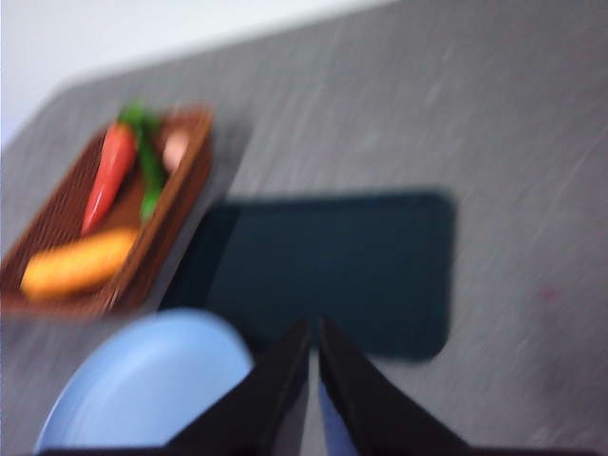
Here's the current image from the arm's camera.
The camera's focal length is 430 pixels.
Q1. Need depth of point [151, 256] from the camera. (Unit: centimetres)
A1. Estimated at 42.2 centimetres.

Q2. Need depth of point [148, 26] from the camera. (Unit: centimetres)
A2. Estimated at 77.4 centimetres.

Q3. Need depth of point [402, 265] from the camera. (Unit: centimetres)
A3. Estimated at 34.7 centimetres.

